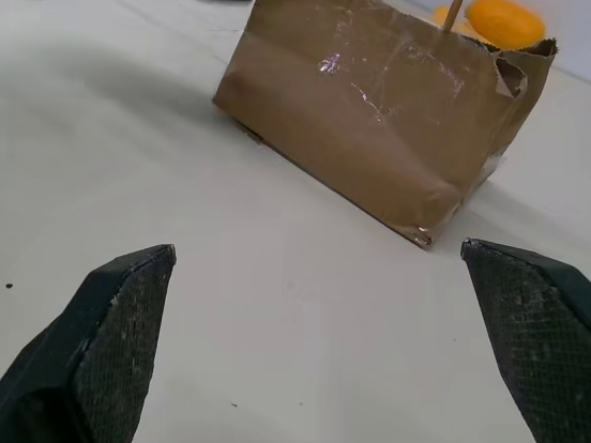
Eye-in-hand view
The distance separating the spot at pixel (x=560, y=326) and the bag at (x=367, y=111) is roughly 24.0 centimetres.
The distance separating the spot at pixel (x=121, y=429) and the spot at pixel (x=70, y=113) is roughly 29.4 centimetres.
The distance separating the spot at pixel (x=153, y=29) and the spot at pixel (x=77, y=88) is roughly 13.2 centimetres.
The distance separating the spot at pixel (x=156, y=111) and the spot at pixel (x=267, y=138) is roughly 9.1 centimetres.
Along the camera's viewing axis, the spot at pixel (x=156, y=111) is 33.1 centimetres out.
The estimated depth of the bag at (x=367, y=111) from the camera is 29.1 centimetres.
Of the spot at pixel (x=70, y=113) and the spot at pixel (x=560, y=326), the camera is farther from the spot at pixel (x=70, y=113).
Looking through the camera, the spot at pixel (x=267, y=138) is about 33.0 centimetres away.
